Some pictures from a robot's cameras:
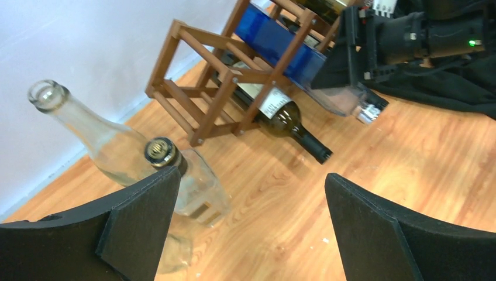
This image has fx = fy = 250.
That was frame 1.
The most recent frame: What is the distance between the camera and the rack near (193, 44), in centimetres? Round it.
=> Roughly 34 cm from the viewpoint.
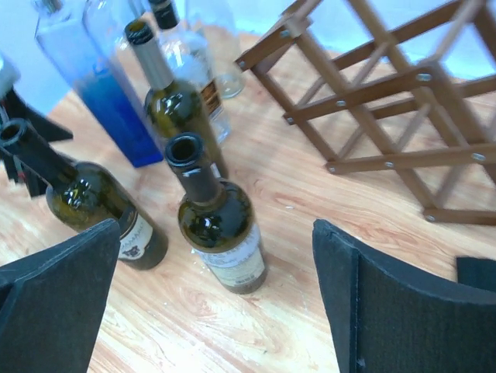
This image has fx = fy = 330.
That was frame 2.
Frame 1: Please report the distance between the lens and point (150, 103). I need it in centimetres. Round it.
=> The camera is 58 cm from point (150, 103).
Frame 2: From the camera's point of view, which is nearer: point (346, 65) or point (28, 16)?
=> point (346, 65)
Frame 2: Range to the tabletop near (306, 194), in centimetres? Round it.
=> Somewhere near 52 cm.
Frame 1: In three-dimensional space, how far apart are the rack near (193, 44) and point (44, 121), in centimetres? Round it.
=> It comes to 33 cm.
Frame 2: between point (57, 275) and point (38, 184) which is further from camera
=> Point (38, 184) is further away.
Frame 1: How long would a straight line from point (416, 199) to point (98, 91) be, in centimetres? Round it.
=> 65 cm or so.
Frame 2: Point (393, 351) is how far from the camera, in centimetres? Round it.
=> Its depth is about 8 cm.
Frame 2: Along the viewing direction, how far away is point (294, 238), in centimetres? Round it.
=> Looks like 49 cm.
